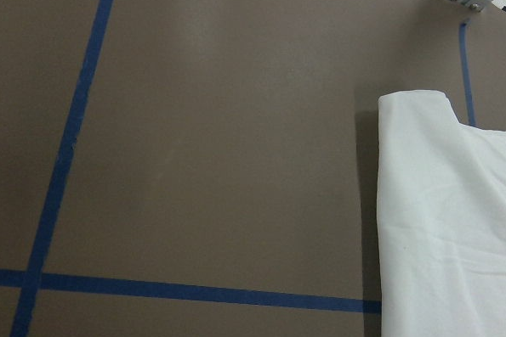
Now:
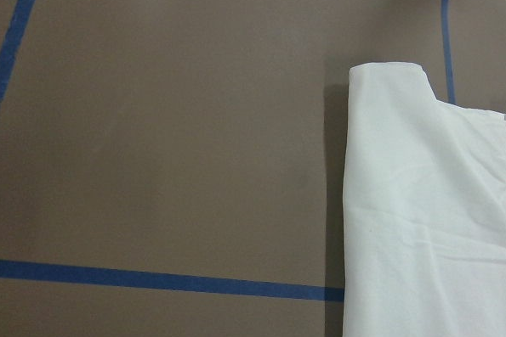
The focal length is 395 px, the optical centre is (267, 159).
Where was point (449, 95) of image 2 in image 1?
[469, 117]
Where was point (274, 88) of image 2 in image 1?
[311, 116]
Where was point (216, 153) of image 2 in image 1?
[262, 177]
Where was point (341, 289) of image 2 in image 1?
[378, 301]
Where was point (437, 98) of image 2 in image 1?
[460, 121]
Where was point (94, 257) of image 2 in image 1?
[161, 274]
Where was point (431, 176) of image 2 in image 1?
[457, 195]
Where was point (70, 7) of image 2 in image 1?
[132, 48]
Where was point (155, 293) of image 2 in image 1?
[214, 306]
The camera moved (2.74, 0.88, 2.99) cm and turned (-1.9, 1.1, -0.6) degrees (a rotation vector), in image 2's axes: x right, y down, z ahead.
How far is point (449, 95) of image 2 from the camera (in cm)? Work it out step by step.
In image 1: (469, 117)
Lens distortion: small
Corrected for the turn = (469, 117) rotated by (1.9, -1.1, 0.6) degrees = (461, 106)
Disparity in x = 461 - 449 = 12 px
Pixels from centre = 461 - 267 = 194 px
Depth = (focal length × move right - pixels from centre × move ahead) / disparity = (395 × 2.74 - 194 × 2.99) / 12 = (1082.3 - 580.06) / 12 = 502.24 / 12 = 41.9 cm
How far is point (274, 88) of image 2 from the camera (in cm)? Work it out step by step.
In image 1: (311, 116)
Lens distortion: small
Corrected for the turn = (311, 116) rotated by (1.9, -1.1, 0.6) degrees = (304, 103)
Disparity in x = 304 - 274 = 30 px
Pixels from centre = 304 - 267 = 37 px
Depth = (focal length × move right - pixels from centre × move ahead) / disparity = (395 × 2.74 - 37 × 2.99) / 30 = (1082.3 - 110.63) / 30 = 971.67 / 30 = 32.4 cm
